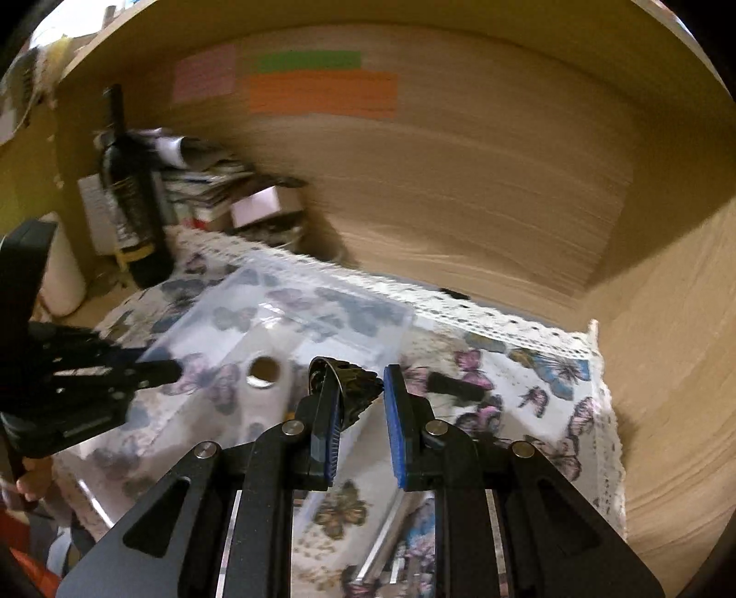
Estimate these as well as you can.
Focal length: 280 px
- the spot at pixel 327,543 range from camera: 145 mm
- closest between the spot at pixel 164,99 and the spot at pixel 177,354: the spot at pixel 177,354
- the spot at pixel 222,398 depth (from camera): 224 mm
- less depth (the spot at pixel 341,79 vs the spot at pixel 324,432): the spot at pixel 324,432
